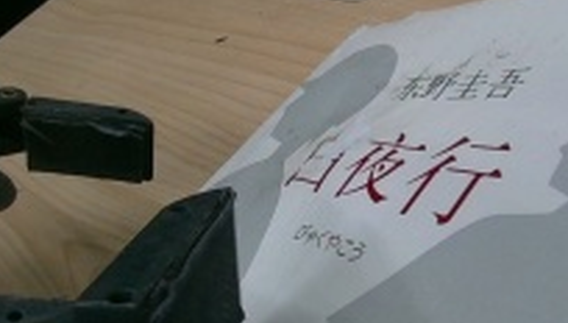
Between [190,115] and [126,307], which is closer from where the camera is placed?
[126,307]

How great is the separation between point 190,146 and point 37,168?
71 millimetres

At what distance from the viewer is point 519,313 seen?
72mm

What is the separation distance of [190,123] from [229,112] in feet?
0.068

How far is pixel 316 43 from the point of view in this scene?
0.281 meters

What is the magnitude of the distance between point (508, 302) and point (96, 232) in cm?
21.3

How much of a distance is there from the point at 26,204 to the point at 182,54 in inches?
4.22

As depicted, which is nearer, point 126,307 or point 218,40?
point 126,307

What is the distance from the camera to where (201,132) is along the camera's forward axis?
27.4cm

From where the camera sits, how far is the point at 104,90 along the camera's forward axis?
0.349 metres

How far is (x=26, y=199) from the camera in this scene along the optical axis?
0.305 metres

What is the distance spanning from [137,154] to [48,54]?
24.9cm

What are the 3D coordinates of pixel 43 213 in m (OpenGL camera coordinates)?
(-0.106, -0.024, -0.289)

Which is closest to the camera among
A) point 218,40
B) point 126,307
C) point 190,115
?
point 126,307

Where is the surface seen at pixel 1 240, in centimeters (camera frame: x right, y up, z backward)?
(-12.5, -3.6, -29.1)

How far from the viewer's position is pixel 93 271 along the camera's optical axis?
24.4cm

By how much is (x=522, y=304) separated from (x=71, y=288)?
20.5 centimetres

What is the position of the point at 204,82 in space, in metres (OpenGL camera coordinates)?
(-0.037, 0.038, -0.304)

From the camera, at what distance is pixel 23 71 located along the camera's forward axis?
1.391 ft

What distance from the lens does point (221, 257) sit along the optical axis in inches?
3.50

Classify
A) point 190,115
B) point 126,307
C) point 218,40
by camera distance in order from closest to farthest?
point 126,307, point 190,115, point 218,40

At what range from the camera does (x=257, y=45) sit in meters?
0.304
